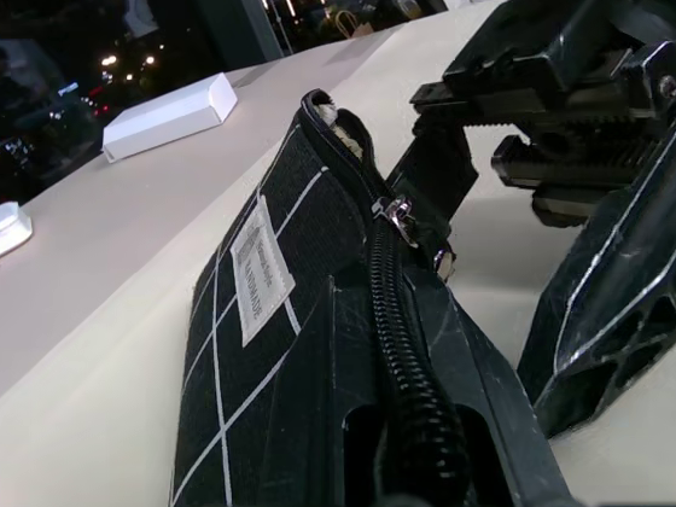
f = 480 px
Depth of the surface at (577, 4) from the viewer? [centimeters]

10.3 centimeters

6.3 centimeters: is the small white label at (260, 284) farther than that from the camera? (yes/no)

Yes

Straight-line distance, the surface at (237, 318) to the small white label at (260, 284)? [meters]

0.014 meters

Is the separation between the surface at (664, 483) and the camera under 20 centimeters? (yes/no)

Yes

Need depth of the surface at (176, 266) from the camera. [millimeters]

303 millimeters

